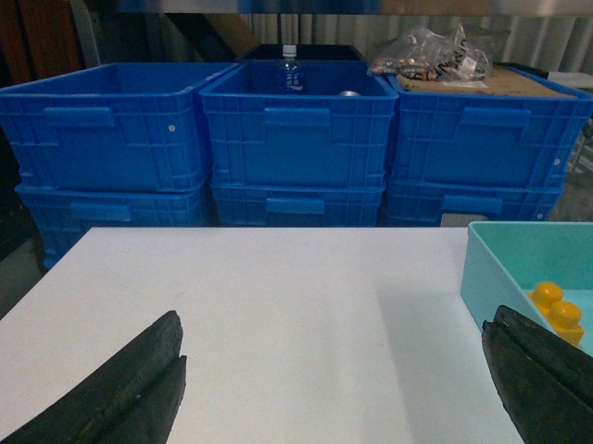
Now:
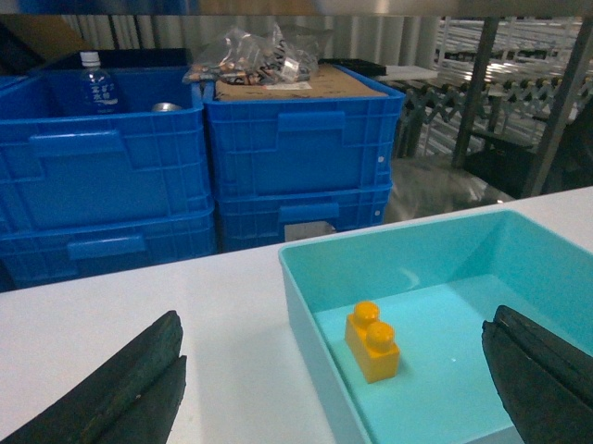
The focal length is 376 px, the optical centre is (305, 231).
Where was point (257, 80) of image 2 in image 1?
[434, 76]
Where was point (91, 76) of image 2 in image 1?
[287, 65]
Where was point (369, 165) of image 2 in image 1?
[543, 166]
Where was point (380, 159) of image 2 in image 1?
[556, 162]
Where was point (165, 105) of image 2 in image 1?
[348, 93]
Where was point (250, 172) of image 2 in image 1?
[423, 159]
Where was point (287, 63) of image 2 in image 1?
[466, 62]
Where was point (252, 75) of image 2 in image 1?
[431, 71]
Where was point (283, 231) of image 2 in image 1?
[440, 219]
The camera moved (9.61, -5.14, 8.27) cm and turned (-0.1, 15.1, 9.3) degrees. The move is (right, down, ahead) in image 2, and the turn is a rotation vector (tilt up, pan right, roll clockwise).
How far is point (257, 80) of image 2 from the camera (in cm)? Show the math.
Same point in image 1: (434, 76)
Lens distortion: small
With the camera's turn undone = (434, 76) rotated by (0.1, -15.1, -9.3) degrees = (306, 72)
Shift in x = 306 - 257 = 49 px
Pixels from centre = 306 - 305 = 1 px
Depth = (focal length × move right - pixels from centre × move ahead) / shift = (376 × 9.61 - 1 × 8.27) / 49 = (3613.36 - 8.27) / 49 = 3605.09 / 49 = 73.6 cm
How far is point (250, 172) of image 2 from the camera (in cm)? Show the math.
Same point in image 1: (423, 159)
Lens distortion: small
With the camera's turn undone = (423, 159) rotated by (0.1, -15.1, -9.3) degrees = (308, 152)
Shift in x = 308 - 250 = 58 px
Pixels from centre = 308 - 305 = 3 px
Depth = (focal length × move right - pixels from centre × move ahead) / shift = (376 × 9.61 - 3 × 8.27) / 58 = (3613.36 - 24.81) / 58 = 3588.55 / 58 = 61.9 cm
